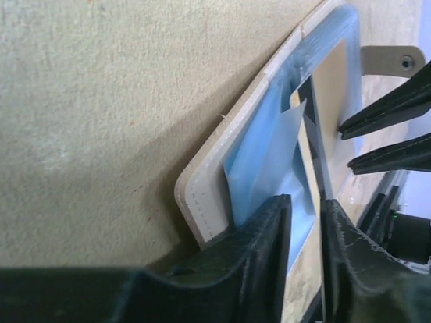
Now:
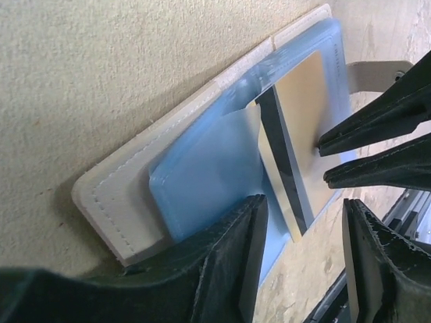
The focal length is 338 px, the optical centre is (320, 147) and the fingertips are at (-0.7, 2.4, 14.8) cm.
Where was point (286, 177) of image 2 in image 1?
[316, 162]
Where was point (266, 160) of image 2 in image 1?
[303, 147]
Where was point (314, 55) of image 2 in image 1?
[340, 43]
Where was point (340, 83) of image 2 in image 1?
[355, 68]
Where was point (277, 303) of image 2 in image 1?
[298, 279]
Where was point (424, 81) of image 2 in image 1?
out of view
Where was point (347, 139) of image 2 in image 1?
[371, 124]
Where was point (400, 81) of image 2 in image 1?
[423, 69]
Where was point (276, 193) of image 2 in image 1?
[308, 179]
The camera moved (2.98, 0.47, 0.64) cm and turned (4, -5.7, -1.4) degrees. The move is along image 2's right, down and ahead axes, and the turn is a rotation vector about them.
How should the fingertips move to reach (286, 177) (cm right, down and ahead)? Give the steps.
In image 1: (316, 162)
Lens distortion: small
With the camera's turn undone = (316, 162) rotated by (-4, 5.7, 1.4) degrees = (349, 186)
Disparity in x = 349 - 286 = 63 px
Pixels from centre = 349 - 320 = 29 px
Depth = (focal length * move right - pixels from centre * move ahead) / disparity = (338 * 2.98 - 29 * 0.64) / 63 = (1007.24 - 18.56) / 63 = 988.68 / 63 = 15.7 cm
Right of the camera = (x - centre x) * depth / focal length = (286 - 320) * 15.7 / 338 = -1.6 cm
Down from the camera = (y - centre y) * depth / focal length = (177 - 147) * 15.7 / 338 = 1.4 cm
From the fingertips = (right, down, depth) - fingertips = (-1.6, 1.4, 15.7) - (-0.7, 2.4, 14.8) = (-0.9, -1.0, 0.9) cm
Is that point where the fingertips would close? maybe
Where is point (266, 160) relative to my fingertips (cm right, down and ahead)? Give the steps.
In image 1: (303, 147)
Lens distortion: small
With the camera's turn undone = (303, 147) rotated by (-4, 5.7, 1.4) degrees = (336, 171)
Disparity in x = 336 - 266 = 70 px
Pixels from centre = 336 - 320 = 16 px
Depth = (focal length * move right - pixels from centre * move ahead) / disparity = (338 * 2.98 - 16 * 0.64) / 70 = (1007.24 - 10.24) / 70 = 997 / 70 = 14.2 cm
Right of the camera = (x - centre x) * depth / focal length = (266 - 320) * 14.2 / 338 = -2.3 cm
Down from the camera = (y - centre y) * depth / focal length = (160 - 147) * 14.2 / 338 = 0.5 cm
From the fingertips = (right, down, depth) - fingertips = (-2.3, 0.5, 14.2) - (-0.7, 2.4, 14.8) = (-1.6, -1.9, -0.6) cm
Is that point where the fingertips would close? maybe
